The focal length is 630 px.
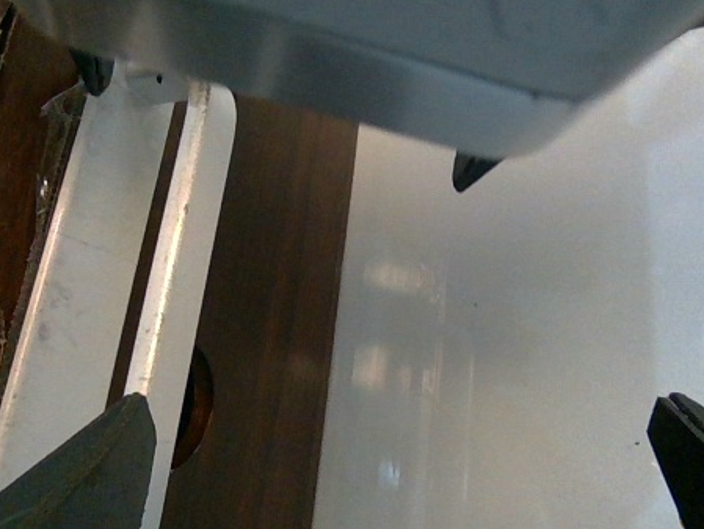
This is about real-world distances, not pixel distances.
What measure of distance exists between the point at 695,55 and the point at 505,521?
8.97 inches

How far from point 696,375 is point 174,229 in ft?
0.689

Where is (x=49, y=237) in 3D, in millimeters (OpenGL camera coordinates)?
(-73, 6, -150)

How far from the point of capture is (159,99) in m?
0.179

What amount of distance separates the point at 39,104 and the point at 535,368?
0.214m

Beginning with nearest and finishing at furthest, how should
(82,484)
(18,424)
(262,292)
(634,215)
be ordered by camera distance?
(82,484)
(18,424)
(262,292)
(634,215)

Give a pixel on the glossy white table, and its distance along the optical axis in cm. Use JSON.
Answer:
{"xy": [544, 435], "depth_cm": 26.0}

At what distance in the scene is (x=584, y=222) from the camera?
287 millimetres

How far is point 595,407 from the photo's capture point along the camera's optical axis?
257mm

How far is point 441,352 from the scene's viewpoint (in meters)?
0.291

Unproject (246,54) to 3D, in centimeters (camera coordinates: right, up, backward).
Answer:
(-1.1, 2.2, -6.6)

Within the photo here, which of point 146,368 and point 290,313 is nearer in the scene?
point 146,368

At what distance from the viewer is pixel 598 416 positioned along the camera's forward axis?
10.04 inches

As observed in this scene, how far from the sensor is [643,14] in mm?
57

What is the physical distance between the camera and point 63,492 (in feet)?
0.239

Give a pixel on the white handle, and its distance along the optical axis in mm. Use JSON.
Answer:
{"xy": [91, 325], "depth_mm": 155}

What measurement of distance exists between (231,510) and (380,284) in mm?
138

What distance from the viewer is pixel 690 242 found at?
26.6 centimetres
